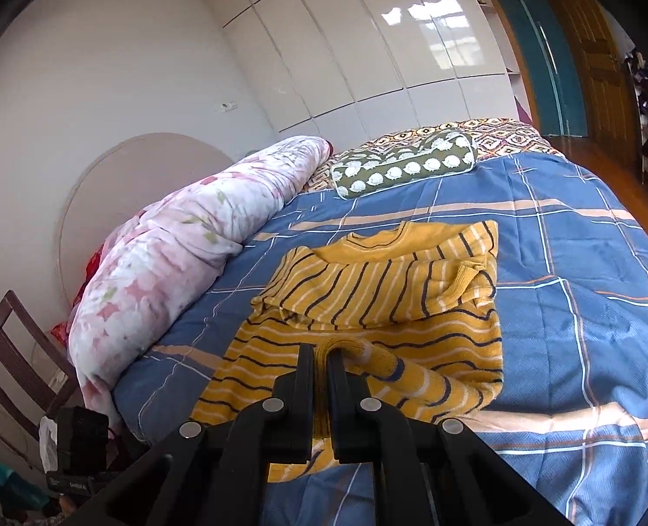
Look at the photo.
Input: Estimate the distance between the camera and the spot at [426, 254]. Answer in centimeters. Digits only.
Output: 37.1
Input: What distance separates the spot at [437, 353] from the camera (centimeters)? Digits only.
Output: 25.9
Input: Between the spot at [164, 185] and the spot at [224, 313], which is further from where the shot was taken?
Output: spot at [164, 185]
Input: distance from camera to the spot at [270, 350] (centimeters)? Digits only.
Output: 35.6
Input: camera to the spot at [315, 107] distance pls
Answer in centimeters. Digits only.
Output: 202.4
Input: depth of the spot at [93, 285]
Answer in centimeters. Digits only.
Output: 48.2
